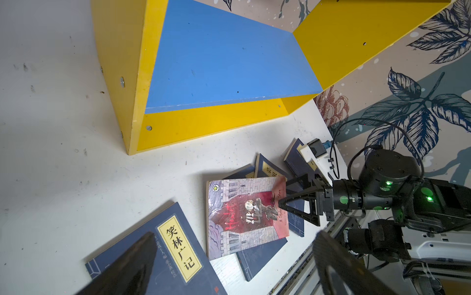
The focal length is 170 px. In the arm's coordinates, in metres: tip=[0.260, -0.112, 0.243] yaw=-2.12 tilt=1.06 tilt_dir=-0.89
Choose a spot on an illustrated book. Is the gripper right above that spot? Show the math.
Illustrated book: at (244, 217)
Going straight down, the gripper lands at: (158, 241)
Error right in the picture ≈ 0.151 m
Error up in the picture ≈ 0.039 m
Picture right, in the arm's axes = (cos(yaw), sin(yaw)) = (cos(-2.12), sin(-2.12)) = (-0.522, -0.853)
Picture up, in the arm's axes = (-sin(yaw), cos(yaw)) = (0.853, -0.522)
Move = error right · picture right + error up · picture up = 0.151 · (-0.522, -0.853) + 0.039 · (0.853, -0.522) = (-0.046, -0.149) m
Goal = tip + move = (0.260, -0.112) + (-0.046, -0.149) = (0.214, -0.261) m
Length of the move = √((-0.046)² + (-0.149)²) = 0.156 m
Lined up (within 0.02 m)? 0.156 ≥ 0.02, so no
